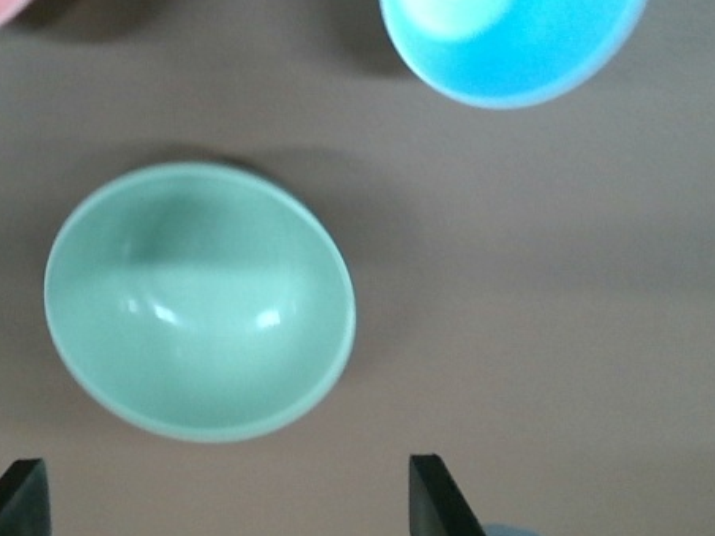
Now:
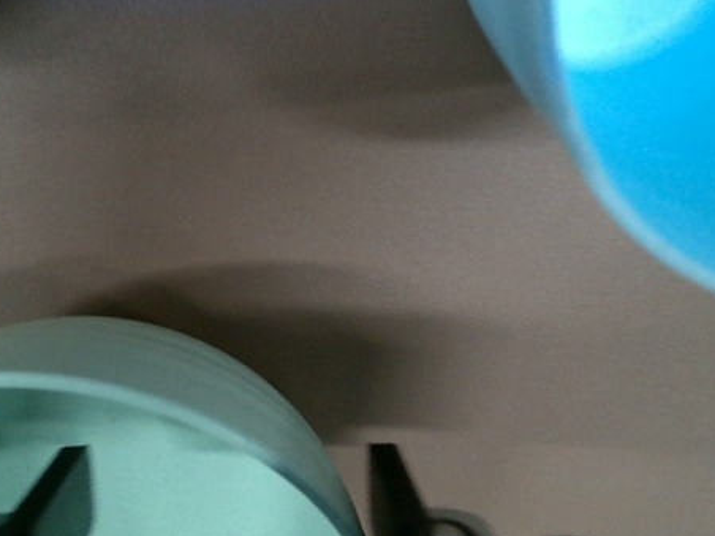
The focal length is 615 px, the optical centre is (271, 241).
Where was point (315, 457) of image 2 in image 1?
[322, 227]
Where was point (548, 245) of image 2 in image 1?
[448, 128]
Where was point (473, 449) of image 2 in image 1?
[414, 258]
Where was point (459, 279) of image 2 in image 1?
[401, 148]
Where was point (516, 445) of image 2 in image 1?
[438, 254]
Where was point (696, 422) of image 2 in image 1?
[539, 237]
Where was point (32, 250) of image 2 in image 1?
[164, 133]
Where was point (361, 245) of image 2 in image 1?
[347, 129]
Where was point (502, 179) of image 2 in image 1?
[422, 90]
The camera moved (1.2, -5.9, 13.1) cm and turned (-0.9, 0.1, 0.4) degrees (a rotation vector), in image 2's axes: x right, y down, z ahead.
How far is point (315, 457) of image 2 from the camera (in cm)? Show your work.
Match in image 1: (322, 227)
Lens distortion: small
Without the rotation = (322, 227) rotated by (0.9, -0.1, -0.4) degrees = (321, 217)
Parallax in y = 217 - 457 = -240 px
Pixels from centre = 217 - 241 = -24 px
Depth = (focal length · move down - pixels from centre · move ahead) / parallax = (615 · (-5.9) - (-24) · 13.1) / (-240) = (-3628.5 - (-314.4)) / (-240) = -3314.1 / (-240) = 13.8 cm
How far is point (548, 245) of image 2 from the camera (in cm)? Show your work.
Match in image 1: (448, 128)
Lens distortion: small
Without the rotation = (448, 128) rotated by (0.9, -0.1, -0.4) degrees = (447, 117)
Parallax in y = 117 - 245 = -128 px
Pixels from centre = 117 - 241 = -124 px
Depth = (focal length · move down - pixels from centre · move ahead) / parallax = (615 · (-5.9) - (-124) · 13.1) / (-128) = (-3628.5 - (-1624.4)) / (-128) = -2004.1 / (-128) = 15.7 cm
